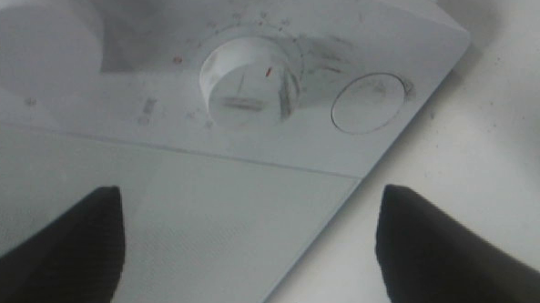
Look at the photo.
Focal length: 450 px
- Does the round button at pixel (36, 33) lie left or right of the jaws?
[A] left
[B] right
- [A]
- End effector frame, image vertical: up or down toward the round button at pixel (36, 33)?
[A] down
[B] up
- [B]
